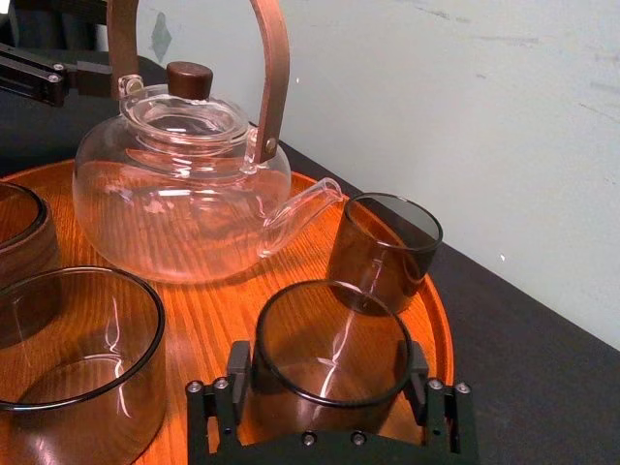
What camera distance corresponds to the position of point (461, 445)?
0.444 feet

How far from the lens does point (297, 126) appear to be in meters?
0.483

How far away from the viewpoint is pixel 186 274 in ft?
0.760

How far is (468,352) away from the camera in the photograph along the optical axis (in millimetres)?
255

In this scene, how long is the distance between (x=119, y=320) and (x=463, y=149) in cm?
30.1

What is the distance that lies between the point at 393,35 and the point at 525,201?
193mm

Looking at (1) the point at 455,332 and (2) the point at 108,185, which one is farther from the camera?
(1) the point at 455,332

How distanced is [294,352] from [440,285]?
165 mm

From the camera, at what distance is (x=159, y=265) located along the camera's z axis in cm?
22.7

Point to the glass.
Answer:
(334, 330)

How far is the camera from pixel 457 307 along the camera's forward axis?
291 millimetres

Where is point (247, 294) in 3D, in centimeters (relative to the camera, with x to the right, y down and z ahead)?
(-4.3, 3.7, 25.3)

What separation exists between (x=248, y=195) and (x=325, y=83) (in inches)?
10.08

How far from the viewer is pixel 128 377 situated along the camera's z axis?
127 mm

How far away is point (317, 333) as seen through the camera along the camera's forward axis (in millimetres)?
192

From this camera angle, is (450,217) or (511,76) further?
(450,217)

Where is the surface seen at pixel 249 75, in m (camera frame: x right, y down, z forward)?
(-0.086, -0.225, 0.523)

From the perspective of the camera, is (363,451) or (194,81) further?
(194,81)
